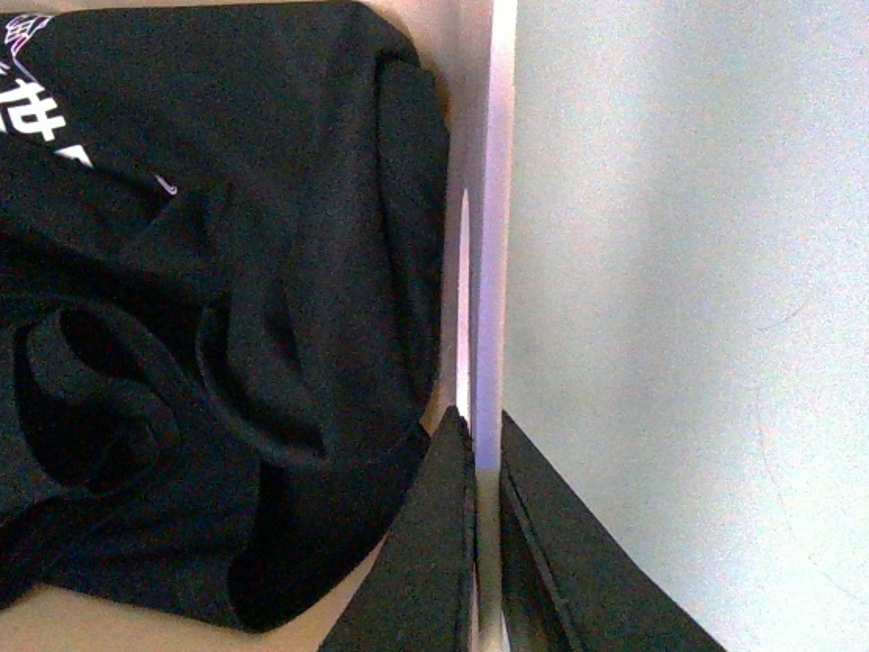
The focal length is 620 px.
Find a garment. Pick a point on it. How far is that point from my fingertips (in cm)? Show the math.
Where the fingertips would meet: at (457, 424), depth ≈ 10.0 cm
Garment: at (188, 247), depth ≈ 26.3 cm
Ahead = object depth - fingertip depth = 26.3 - 10.0 = 16.3 cm
Right of the fingertips ≈ -10.1 cm
Down from the fingertips ≈ -3.8 cm
Distance = √(ahead² + right² + down²) = √(16.3² + (-10.1)² + (-3.8)²) = 19.5 cm
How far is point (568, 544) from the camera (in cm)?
7.0
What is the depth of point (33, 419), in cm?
25.4
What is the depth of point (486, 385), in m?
0.08
